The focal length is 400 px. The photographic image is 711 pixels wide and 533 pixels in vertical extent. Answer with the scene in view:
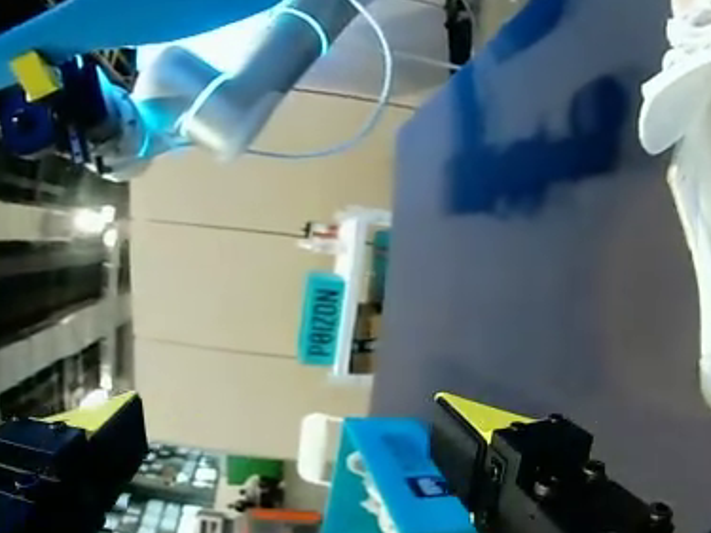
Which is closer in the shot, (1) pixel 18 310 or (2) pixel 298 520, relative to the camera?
(2) pixel 298 520

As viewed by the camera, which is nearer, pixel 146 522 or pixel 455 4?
pixel 455 4

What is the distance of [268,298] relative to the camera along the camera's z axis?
2.31 metres

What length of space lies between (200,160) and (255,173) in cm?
31.4

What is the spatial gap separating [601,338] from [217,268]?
2.14 meters

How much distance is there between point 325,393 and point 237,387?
1.874 ft

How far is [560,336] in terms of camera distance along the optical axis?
38.1 cm

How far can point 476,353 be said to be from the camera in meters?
0.55

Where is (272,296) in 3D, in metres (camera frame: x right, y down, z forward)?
(-0.487, 0.180, 2.315)

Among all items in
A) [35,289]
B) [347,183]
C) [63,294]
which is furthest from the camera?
[63,294]

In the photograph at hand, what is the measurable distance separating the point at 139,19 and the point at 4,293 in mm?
4807

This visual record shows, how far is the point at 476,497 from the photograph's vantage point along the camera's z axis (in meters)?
0.08

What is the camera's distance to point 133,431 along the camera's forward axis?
0.291 ft

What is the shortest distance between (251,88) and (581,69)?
0.36m

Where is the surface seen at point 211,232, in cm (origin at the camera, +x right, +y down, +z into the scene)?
(-80.2, -18.9, 213.3)

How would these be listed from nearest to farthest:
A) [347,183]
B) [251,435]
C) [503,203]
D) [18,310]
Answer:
[503,203]
[347,183]
[251,435]
[18,310]

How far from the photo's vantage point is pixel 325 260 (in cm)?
231.3

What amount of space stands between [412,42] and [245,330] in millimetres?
2030

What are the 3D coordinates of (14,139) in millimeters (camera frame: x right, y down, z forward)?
(-298, -112, 246)

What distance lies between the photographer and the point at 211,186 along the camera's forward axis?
6.756 ft

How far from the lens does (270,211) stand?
2.17 m

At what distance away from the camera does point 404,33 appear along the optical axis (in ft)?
6.96
